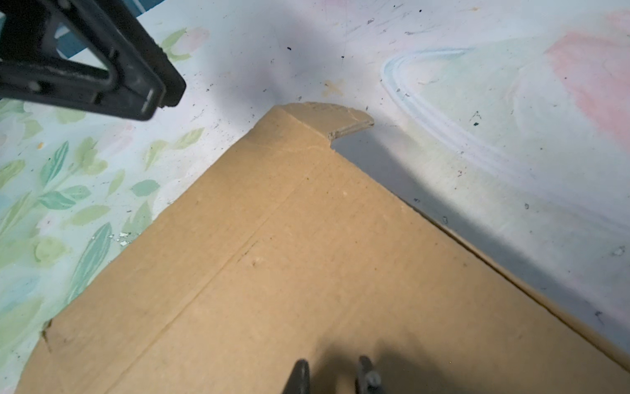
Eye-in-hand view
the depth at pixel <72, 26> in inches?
Somewhere near 4 in.
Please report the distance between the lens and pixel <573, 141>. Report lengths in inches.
Pixel <573, 141> sits about 7 in away.
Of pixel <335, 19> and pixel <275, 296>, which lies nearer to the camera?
Pixel <275, 296> is nearer.
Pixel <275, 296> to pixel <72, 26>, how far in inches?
I get 4 in.
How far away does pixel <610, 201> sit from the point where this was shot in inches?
It's roughly 6 in from the lens.
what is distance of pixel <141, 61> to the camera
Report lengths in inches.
Maybe 4 in.
